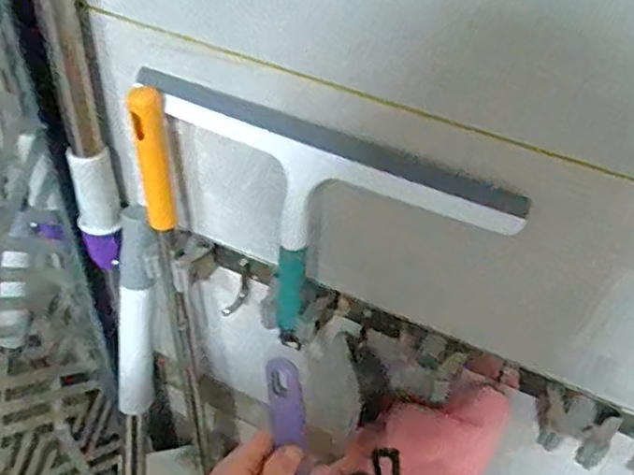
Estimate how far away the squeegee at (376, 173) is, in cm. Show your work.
Opposite edges: (132, 88), (527, 220)
Real size: about 29.5 cm
Size in pixels = sqrt((527 - 132)^2 + (220 - 88)^2) = 416 px
Focal length: about 610 px
Depth = focal length * real size / size in pixels = 610 * 29.5 / 416 = 43.3 cm
